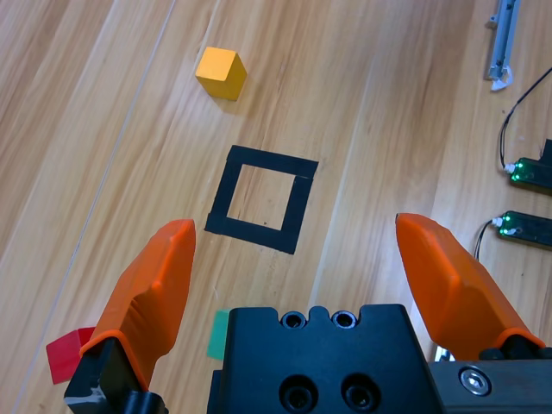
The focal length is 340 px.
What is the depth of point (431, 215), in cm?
32.2
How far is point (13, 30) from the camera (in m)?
0.528
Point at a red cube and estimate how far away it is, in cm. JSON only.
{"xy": [68, 354], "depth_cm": 33.1}
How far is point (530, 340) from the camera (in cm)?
7.9
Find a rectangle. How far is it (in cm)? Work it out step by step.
Location: (274, 160)
Edge pixels: (249, 241), (272, 153)
Span in the image = √((272 − 249)² + (241 − 153)²) = 91 px
Physical span ≈ 10.1 cm
Depth = focal length × physical span ÷ span in the image = 340 × 10.1 ÷ 91 = 37.7 cm
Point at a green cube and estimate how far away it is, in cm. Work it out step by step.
Location: (217, 335)
Edge pixels: (214, 359), (221, 310)
Span in the image = √((221 − 214)² + (359 − 310)²) = 49 px
Physical span ≈ 4.3 cm
Depth = focal length × physical span ÷ span in the image = 340 × 4.3 ÷ 49 = 29.8 cm
